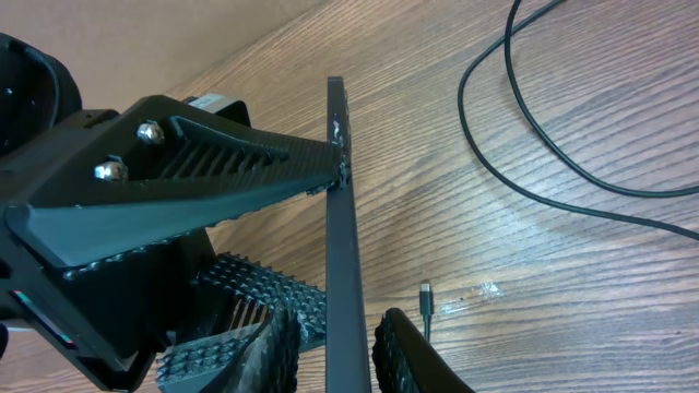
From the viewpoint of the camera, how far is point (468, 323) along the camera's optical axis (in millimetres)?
300

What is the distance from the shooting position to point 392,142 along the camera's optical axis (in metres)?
0.370

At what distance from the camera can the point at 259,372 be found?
0.061 metres

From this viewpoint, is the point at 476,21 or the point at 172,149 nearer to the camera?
the point at 172,149

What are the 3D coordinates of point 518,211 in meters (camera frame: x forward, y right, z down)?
(0.304, 0.148, 0.014)

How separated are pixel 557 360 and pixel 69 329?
30.6 centimetres

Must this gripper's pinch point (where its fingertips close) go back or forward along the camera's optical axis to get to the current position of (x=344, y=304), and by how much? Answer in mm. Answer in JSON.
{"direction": "back", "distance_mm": 17}

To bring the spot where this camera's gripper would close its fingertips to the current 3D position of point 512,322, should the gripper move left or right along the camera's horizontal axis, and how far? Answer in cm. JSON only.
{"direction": "right", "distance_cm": 13.5}

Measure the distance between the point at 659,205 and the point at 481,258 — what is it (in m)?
0.134

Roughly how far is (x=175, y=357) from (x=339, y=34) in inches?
15.67

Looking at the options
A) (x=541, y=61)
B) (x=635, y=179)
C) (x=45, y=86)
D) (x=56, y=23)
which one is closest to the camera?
(x=45, y=86)

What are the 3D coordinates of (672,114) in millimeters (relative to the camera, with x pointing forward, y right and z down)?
(273, 254, -63)

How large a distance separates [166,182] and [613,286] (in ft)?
1.019

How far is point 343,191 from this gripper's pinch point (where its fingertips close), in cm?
3.6

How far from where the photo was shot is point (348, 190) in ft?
0.326

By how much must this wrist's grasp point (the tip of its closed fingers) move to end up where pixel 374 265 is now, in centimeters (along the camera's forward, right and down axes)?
(25.2, 2.7, 3.4)

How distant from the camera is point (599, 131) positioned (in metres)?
0.291

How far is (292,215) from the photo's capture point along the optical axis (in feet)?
1.315

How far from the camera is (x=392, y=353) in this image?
0.256ft

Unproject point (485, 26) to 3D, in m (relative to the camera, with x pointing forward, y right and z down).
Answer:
(0.356, 0.141, -0.170)

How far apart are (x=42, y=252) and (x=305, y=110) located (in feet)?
1.190

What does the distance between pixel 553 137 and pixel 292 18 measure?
0.351 meters

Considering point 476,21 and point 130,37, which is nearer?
point 476,21

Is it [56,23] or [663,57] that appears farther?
[56,23]

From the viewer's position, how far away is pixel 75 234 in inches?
3.33

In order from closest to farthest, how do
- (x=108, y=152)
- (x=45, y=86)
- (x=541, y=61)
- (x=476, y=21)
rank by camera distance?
(x=108, y=152) → (x=45, y=86) → (x=541, y=61) → (x=476, y=21)

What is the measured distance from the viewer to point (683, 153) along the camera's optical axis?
0.265 metres
